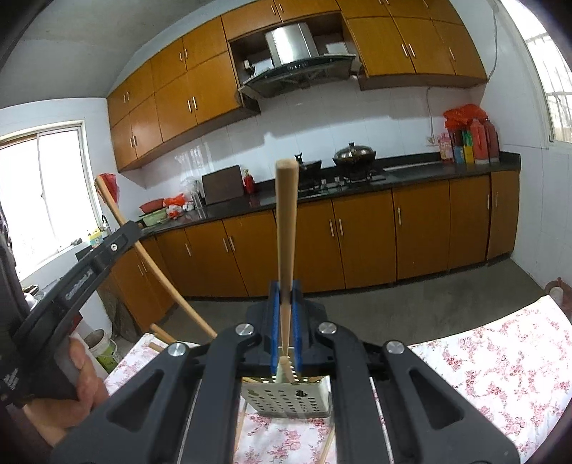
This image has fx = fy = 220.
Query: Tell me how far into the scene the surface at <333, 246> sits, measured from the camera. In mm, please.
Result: 1369 mm
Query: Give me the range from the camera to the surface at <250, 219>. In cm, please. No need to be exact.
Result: 142 cm
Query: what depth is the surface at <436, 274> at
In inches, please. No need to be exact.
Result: 53 in
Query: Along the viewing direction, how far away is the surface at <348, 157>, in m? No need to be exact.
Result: 1.33 m
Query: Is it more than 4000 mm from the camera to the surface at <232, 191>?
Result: nope
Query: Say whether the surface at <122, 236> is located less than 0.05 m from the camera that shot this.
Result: nope
